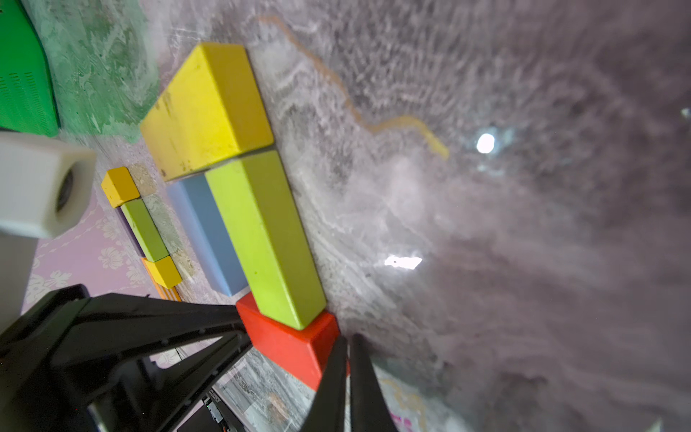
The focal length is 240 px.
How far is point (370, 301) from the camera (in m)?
0.08
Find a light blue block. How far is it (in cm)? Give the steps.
Pixel: (190, 195)
Edges: (183, 179), (231, 295)
Span in pixels = √((231 − 183)² + (295 − 179)²) = 126 px
True span ≈ 5.9 cm
Depth = focal length × true span / span in pixels = 240 × 5.9 / 126 = 11.2 cm
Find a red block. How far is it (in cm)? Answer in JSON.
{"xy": [298, 350], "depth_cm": 9.5}
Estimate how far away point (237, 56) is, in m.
0.07
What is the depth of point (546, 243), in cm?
4.5
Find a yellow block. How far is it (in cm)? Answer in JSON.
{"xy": [205, 123], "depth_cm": 7.9}
